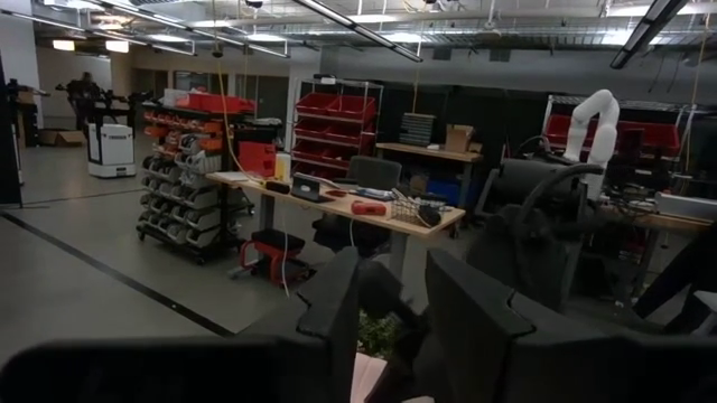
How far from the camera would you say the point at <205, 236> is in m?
3.14 meters

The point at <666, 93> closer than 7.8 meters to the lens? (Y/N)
Y

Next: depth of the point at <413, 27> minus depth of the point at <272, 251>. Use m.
2.28 meters

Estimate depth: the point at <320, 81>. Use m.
5.70 meters

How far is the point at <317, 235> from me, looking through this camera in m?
3.00 meters

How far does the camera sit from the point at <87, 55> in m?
5.78 meters

